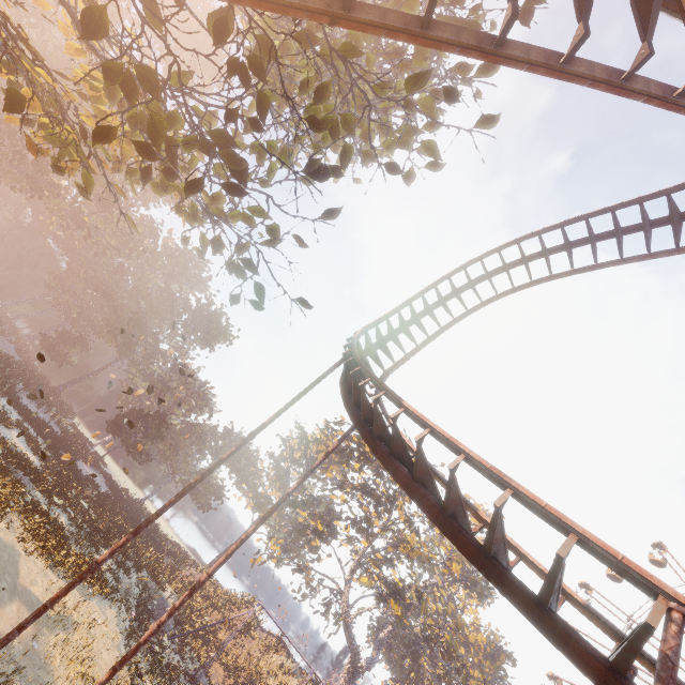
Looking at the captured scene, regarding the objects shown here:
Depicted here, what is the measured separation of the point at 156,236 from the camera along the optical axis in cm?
6562

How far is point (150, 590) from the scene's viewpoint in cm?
2744

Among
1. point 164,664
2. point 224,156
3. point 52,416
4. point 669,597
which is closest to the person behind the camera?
point 669,597

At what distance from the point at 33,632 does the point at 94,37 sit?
1803 cm

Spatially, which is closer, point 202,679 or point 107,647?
point 107,647

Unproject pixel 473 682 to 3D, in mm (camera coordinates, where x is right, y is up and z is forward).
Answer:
(19559, -50695, 51094)

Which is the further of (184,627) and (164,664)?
(184,627)

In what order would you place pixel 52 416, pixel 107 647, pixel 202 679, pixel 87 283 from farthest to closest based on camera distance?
pixel 87 283
pixel 52 416
pixel 202 679
pixel 107 647

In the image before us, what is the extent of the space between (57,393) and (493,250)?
195 ft

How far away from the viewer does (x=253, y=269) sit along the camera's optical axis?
36.6 ft

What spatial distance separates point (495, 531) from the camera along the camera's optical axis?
5340mm

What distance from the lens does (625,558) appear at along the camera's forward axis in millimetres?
4195

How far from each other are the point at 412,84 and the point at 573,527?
6549mm

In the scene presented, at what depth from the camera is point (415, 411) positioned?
7.28 m

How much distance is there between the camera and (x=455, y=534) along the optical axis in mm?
5926

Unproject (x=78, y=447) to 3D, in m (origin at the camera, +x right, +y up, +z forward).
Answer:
(-29.46, -11.77, 38.25)

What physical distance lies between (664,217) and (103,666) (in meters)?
28.0

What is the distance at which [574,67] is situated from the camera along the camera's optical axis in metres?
4.26

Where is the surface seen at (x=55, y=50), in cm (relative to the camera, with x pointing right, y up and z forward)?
(-2916, 2959, 3475)

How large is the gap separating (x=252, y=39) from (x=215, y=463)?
12331 millimetres

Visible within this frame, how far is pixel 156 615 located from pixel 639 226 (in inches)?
1525

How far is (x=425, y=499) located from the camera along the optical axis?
6629 mm

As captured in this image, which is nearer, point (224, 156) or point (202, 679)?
point (224, 156)
